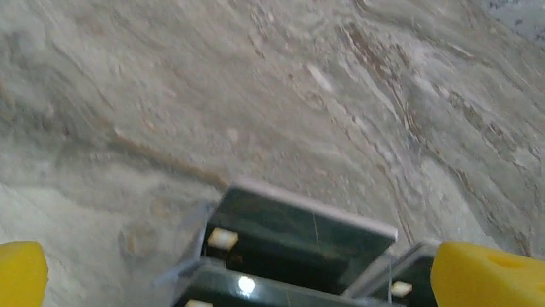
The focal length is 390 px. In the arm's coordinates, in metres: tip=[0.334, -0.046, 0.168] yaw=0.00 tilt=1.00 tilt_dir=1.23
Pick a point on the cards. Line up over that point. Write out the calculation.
Cards: pixel (308, 241)
Spot straight below the gripper: (111, 291)
Offset right in the picture ≈ 0.060 m
Offset up in the picture ≈ 0.017 m
Picture right, in the arm's axes = (cos(yaw), sin(yaw)) = (cos(0.00), sin(0.00)) = (1.000, 0.000)
Picture up, in the arm's axes = (-sin(yaw), cos(yaw)) = (0.000, 1.000)
Move = offset right · picture right + offset up · picture up = 0.060 · (1.000, 0.000) + 0.017 · (0.000, 1.000) = (0.060, 0.017) m
Target = tip + move = (0.334, -0.046) + (0.060, 0.017) = (0.394, -0.029) m
Distance to move = √(0.060² + 0.017²) = 0.062 m
Lined up to begin with (within 0.02 m)? 0.062 ≥ 0.02, so no
